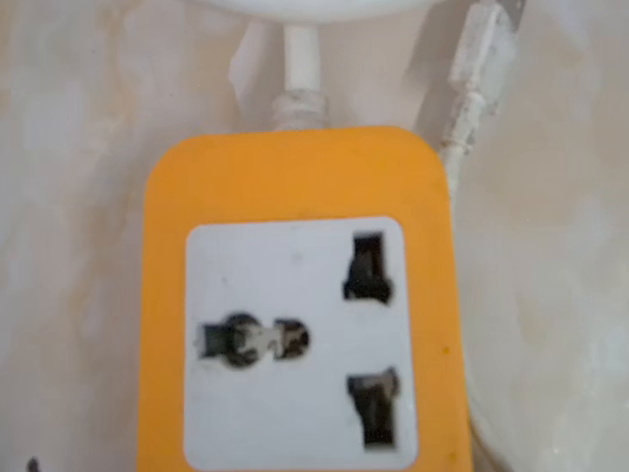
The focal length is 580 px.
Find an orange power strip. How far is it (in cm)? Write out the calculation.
Pixel: (308, 173)
Opposite edges: (138, 422), (468, 422)
Size in the image = 468 − 138 = 330 px
Physical size ≈ 4.8 cm
Depth = focal length × physical size ÷ size in the image = 580 × 4.8 ÷ 330 = 8.4 cm
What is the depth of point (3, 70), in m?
0.138
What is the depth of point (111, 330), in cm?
12.2
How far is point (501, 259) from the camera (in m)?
0.116
